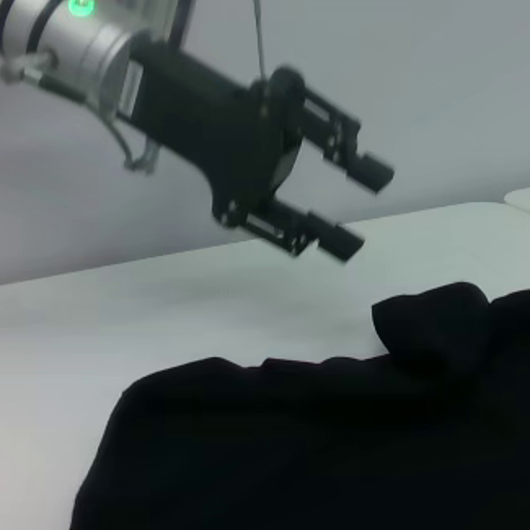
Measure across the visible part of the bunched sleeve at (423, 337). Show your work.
Actual span ~ 6.2 cm
Edges: (385, 346), (487, 323)
Span in pixels = sqrt((487 - 385)**2 + (346 - 323)**2) = 105 px
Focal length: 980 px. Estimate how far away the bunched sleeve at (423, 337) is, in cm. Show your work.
Distance = focal length * actual span / span in pixels = 980 * 6.2 / 105 = 57.9 cm
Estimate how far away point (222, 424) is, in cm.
48.4
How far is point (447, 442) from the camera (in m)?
0.46
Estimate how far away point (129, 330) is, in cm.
63.8
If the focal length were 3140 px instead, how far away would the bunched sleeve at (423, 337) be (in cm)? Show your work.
Distance = focal length * actual span / span in pixels = 3140 * 6.2 / 105 = 185.4 cm
